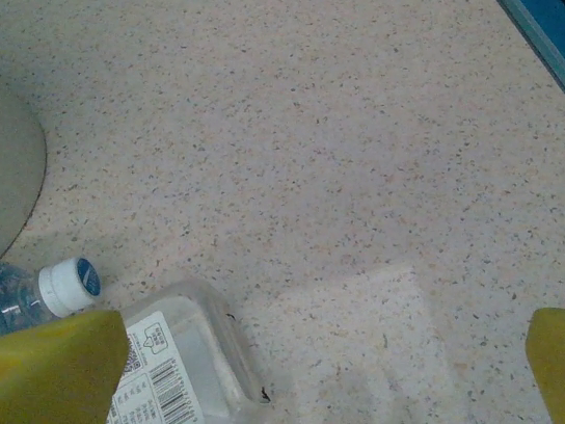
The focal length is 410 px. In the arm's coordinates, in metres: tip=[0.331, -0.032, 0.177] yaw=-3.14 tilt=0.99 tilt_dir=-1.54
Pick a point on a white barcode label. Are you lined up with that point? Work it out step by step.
White barcode label: pixel (155, 393)
Spot straight below the gripper: (337, 381)
Gap right in the picture ≈ -0.086 m
Gap up in the picture ≈ -0.008 m
Picture right, in the arm's axes = (cos(yaw), sin(yaw)) = (cos(-3.14), sin(-3.14)) = (-1.000, -0.002)
Picture up, in the arm's axes = (-sin(yaw), cos(yaw)) = (0.002, -1.000)
Move = gap right × picture right + gap up × picture up = -0.086 × (-1.000, -0.002) + (-0.008) × (0.002, -1.000) = (0.086, 0.008) m
New position = tip + move = (0.331, -0.032) + (0.086, 0.008) = (0.417, -0.024) m
Distance to move = √(0.086² + 0.008²) = 0.086 m
Lined up (within 0.02 m)? 0.086 ≥ 0.02, so no
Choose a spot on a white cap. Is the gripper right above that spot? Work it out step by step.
White cap: pixel (70, 284)
Spot straight below the gripper: (337, 381)
Gap right in the picture ≈ -0.149 m
Gap up in the picture ≈ 0.047 m
Picture right, in the arm's axes = (cos(yaw), sin(yaw)) = (cos(-3.14), sin(-3.14)) = (-1.000, -0.002)
Picture up, in the arm's axes = (-sin(yaw), cos(yaw)) = (0.002, -1.000)
Move = gap right × picture right + gap up × picture up = -0.149 × (-1.000, -0.002) + 0.047 × (0.002, -1.000) = (0.149, -0.047) m
New position = tip + move = (0.331, -0.032) + (0.149, -0.047) = (0.480, -0.079) m
Distance to move = √(0.149² + (-0.047)²) = 0.156 m
Lined up (within 0.02 m)? 0.156 ≥ 0.02, so no
